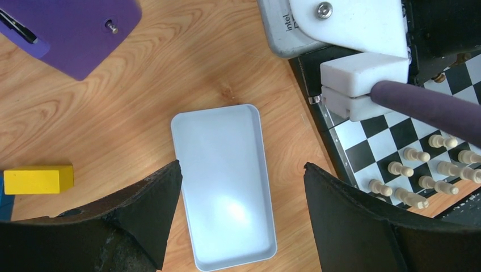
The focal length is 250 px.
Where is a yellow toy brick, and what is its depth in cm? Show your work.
Location: (27, 179)
Edges: (38, 166), (38, 193)
Size in pixels = 193 - 166 = 27 px
Actual size ≈ 2.7 cm
Depth = focal length × actual size / size in pixels = 250 × 2.7 / 27 = 25.0 cm
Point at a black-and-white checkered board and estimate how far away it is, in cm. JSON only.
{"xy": [373, 140], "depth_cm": 29.8}
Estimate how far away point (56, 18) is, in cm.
18.5
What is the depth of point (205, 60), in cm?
28.1
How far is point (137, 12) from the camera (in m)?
0.255
